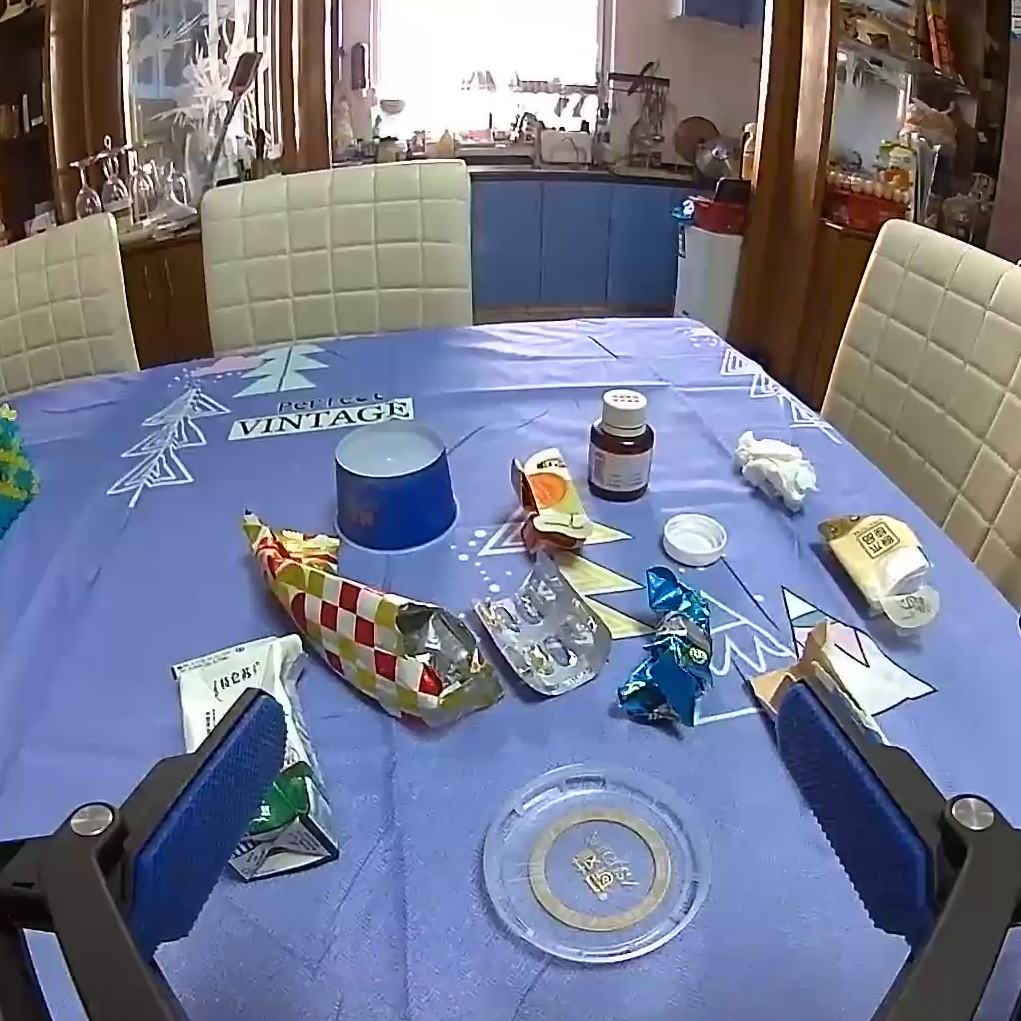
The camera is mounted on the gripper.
For the blue foil wrapper versus the brown medicine bottle in the camera frame, the vertical direction is down.
To place the checkered snack bag at pixel <411, 657> at the blue foil wrapper, the robot would have to move it horizontally to the right in the image.
The side of the image the checkered snack bag at pixel <411, 657> must move toward to reach the brown medicine bottle is the right.
The way the checkered snack bag at pixel <411, 657> must go, vertically in the frame, to land at the brown medicine bottle is up.
the blue foil wrapper is the destination; in depth from the camera, the brown medicine bottle goes closer
the depth move for the brown medicine bottle to reach the checkered snack bag at pixel <411, 657>, relative to the camera, is closer
